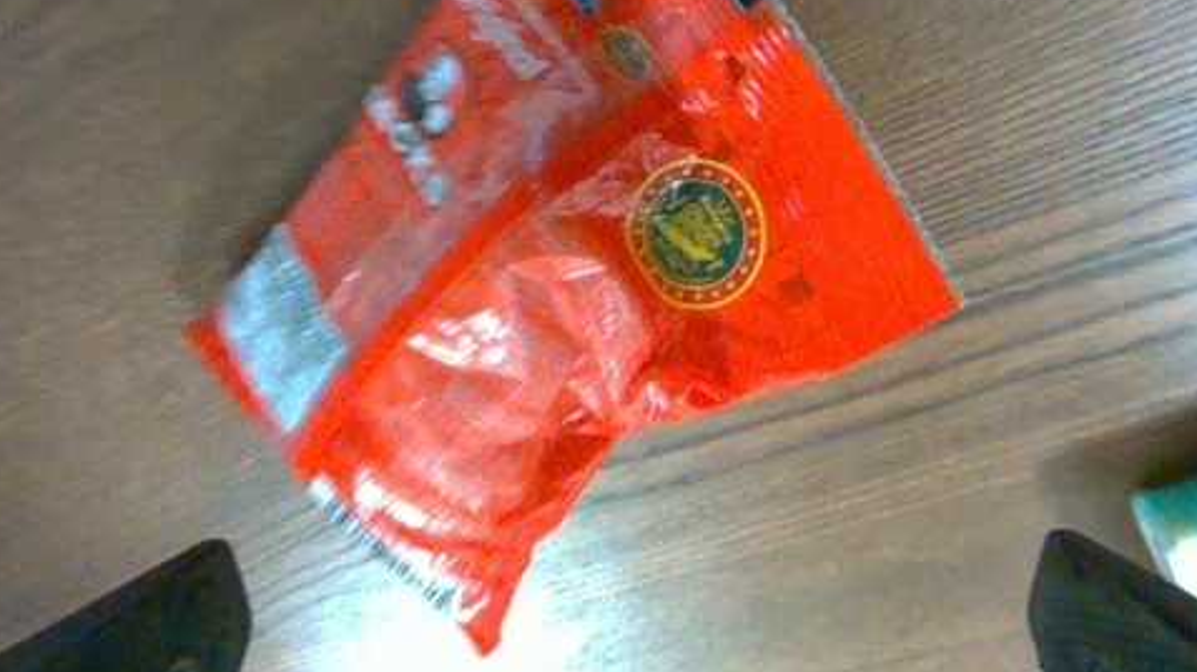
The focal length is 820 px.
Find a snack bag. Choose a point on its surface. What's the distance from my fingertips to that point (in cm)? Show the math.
Where the fingertips would meet: at (637, 580), depth ≈ 9.5 cm
Snack bag: at (595, 244), depth ≈ 14.6 cm
Forward = object depth − fingertip depth = 14.6 − 9.5 = 5.1 cm
Right of the fingertips ≈ -0.8 cm
Down from the fingertips ≈ -4.2 cm
Total distance = √(forward² + right² + down²) = √(5.1² + (-0.8)² + (-4.2)²) = 6.7 cm
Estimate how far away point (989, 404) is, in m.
0.186
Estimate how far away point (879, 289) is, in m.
0.145
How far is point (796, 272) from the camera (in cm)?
14.7
